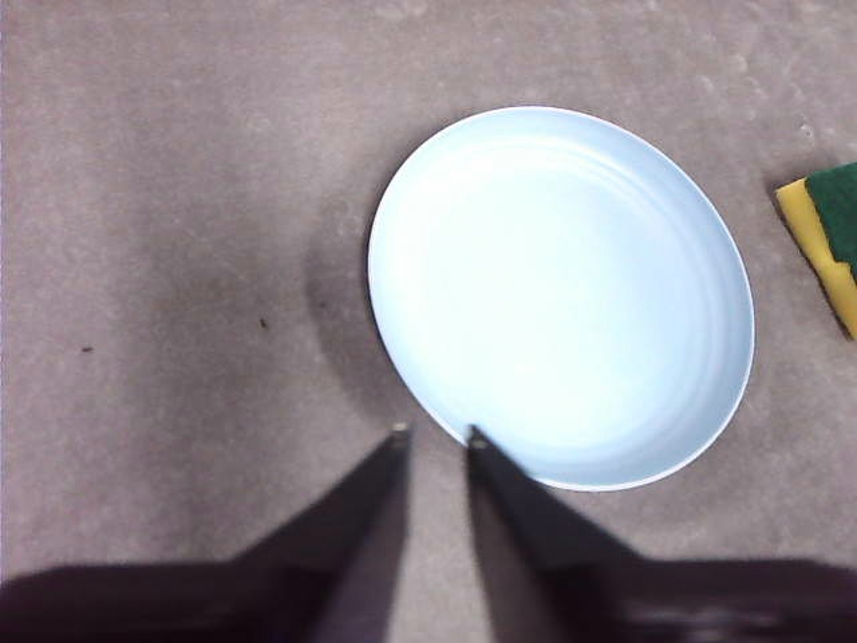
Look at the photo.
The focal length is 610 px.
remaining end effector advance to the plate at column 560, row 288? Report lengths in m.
Approx. 0.197 meters.
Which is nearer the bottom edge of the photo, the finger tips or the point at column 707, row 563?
The point at column 707, row 563.
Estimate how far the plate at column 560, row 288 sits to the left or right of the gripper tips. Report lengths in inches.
Right by 2.6 inches.
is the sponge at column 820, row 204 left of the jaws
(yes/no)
No.
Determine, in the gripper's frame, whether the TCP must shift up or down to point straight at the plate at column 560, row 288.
Down.
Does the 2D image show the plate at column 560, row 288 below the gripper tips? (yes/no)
No.
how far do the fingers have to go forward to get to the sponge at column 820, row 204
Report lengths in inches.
Approx. 9.7 inches.
